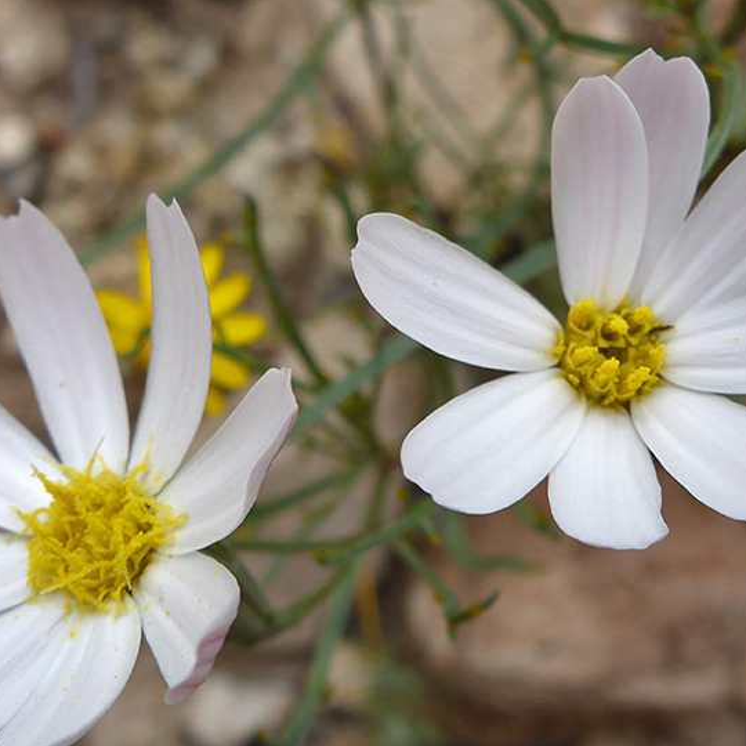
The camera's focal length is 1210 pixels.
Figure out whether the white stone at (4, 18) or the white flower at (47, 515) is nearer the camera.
The white flower is in front.

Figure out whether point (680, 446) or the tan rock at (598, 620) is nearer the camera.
Point (680, 446) is in front.

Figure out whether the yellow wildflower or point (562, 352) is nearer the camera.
Point (562, 352) is in front.

